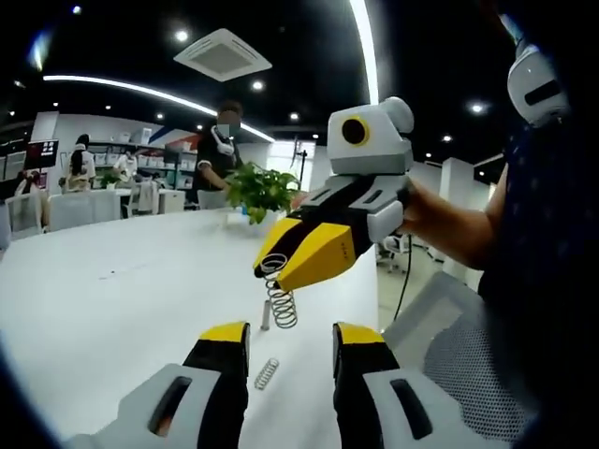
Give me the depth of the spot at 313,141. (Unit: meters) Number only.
5.147
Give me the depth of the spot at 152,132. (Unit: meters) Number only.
3.355
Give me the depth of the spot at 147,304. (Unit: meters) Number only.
0.280
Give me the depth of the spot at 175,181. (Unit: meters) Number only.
3.399
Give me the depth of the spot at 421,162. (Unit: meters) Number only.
4.612
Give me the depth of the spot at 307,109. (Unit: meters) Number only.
3.736
